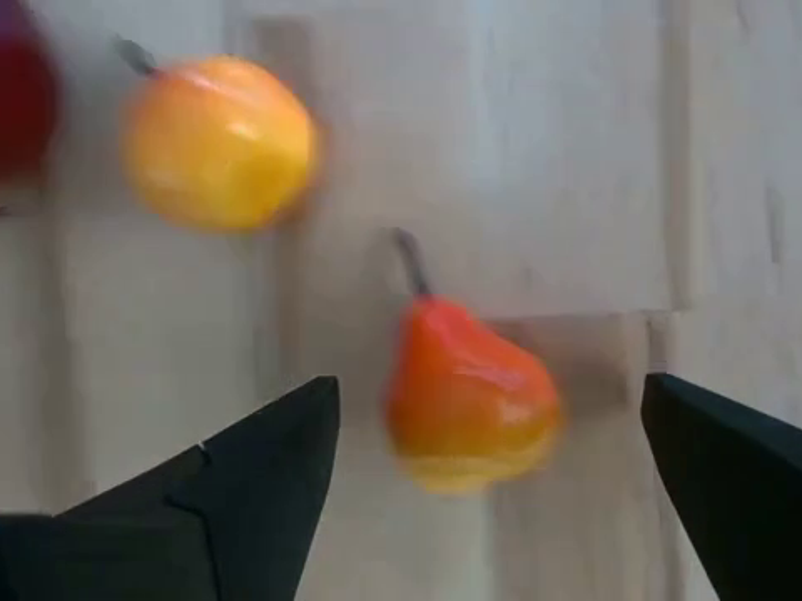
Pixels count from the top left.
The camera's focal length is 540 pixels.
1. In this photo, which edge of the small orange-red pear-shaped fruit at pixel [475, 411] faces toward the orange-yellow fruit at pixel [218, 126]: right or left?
left
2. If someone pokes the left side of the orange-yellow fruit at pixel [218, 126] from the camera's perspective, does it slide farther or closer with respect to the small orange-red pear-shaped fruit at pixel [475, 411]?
closer
